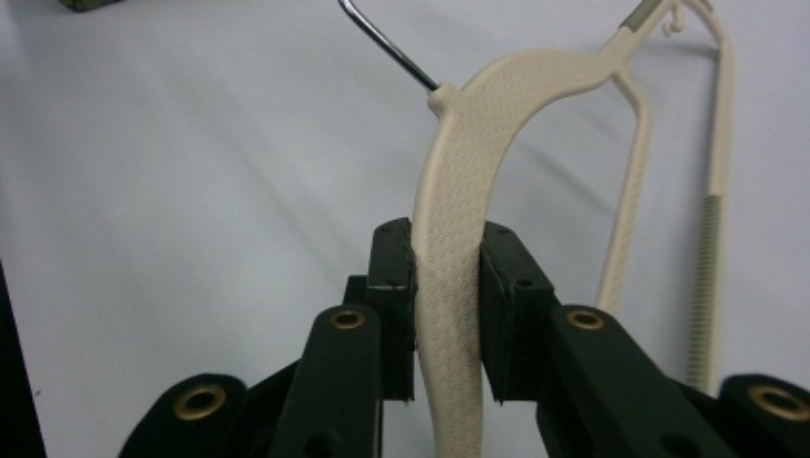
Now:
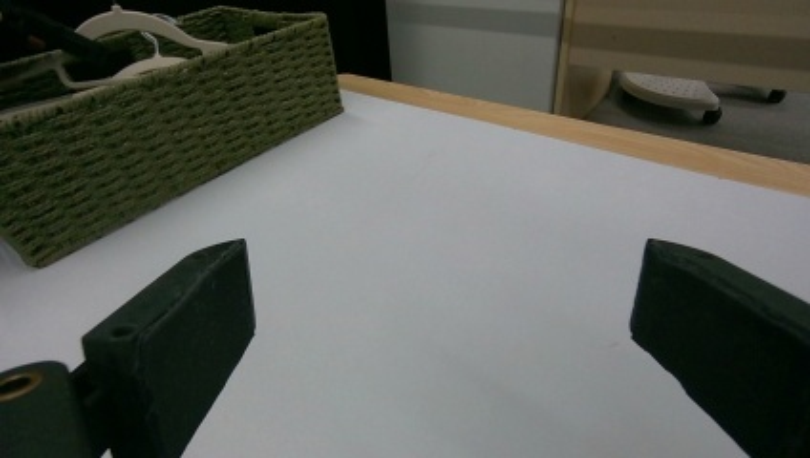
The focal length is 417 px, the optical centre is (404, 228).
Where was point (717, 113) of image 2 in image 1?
out of view
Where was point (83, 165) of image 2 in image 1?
out of view
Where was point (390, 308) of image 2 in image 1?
[596, 192]
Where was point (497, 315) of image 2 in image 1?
[776, 248]
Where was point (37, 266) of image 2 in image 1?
[74, 8]
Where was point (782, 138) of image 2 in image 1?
out of view
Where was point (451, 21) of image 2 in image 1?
out of view
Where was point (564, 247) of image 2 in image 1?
out of view
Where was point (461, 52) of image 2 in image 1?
out of view
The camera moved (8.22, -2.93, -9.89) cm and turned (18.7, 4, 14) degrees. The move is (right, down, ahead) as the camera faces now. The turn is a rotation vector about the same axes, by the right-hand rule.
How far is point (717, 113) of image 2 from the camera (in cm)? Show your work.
Same point in image 1: out of view, so can't triangulate
Depth by eye ~ 156.4 cm
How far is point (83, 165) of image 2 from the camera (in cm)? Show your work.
Same point in image 1: out of view, so can't triangulate
Depth by eye ~ 36.3 cm
